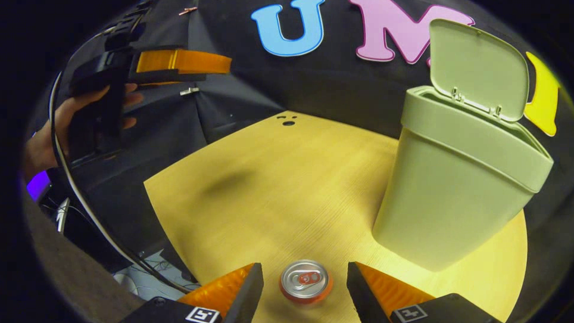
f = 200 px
**Question:** depth of point (378, 194)
(A) 75.8 centimetres
(B) 38.9 centimetres
**Answer:** B

**Question:** In this picture, how far from the camera is the bin seen at (457, 192)?
(A) 7.4 centimetres
(B) 14.6 centimetres
**Answer:** B

**Question:** Need to know the nearer one: the desk seen at (278, 192) or point (455, 193).
(A) the desk seen at (278, 192)
(B) point (455, 193)
**Answer:** B

**Question:** how about point (411, 62), is it farther than 80 centimetres from the camera
(A) Yes
(B) No
**Answer:** B

**Question:** What distance separates point (380, 86) from the camera?
(A) 104.4 centimetres
(B) 51.0 centimetres
**Answer:** B

**Question:** I'd like the distance from the camera to point (144, 134).
(A) 71.2 centimetres
(B) 153.4 centimetres
(C) 330.4 centimetres
**Answer:** A

**Question:** I need to know which of point (223, 202) and point (423, 216) is farther from the camera.
(A) point (223, 202)
(B) point (423, 216)
**Answer:** A

**Question:** Find the distance between the desk seen at (278, 192) and the bin seen at (457, 192).
(A) 49.8 centimetres
(B) 35.5 centimetres
(C) 18.0 centimetres
(D) 25.3 centimetres
**Answer:** B

